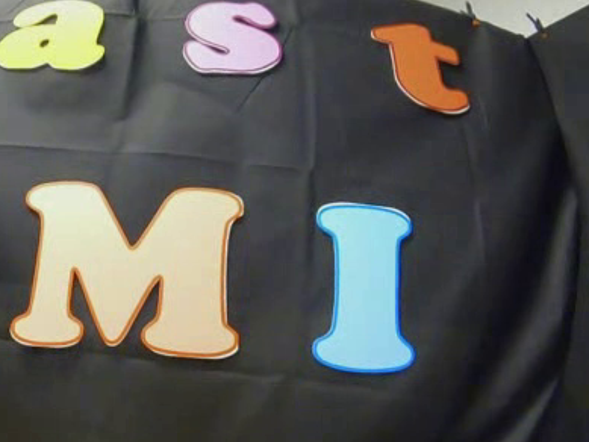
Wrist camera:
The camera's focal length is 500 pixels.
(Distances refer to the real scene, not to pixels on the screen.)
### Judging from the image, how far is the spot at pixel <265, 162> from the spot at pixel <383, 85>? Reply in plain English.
Looks like 37.1 centimeters.

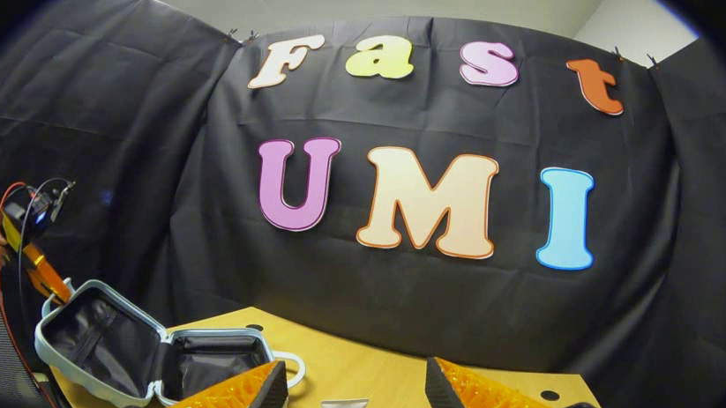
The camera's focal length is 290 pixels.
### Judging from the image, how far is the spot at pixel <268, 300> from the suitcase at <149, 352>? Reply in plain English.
Looks like 45.0 centimeters.

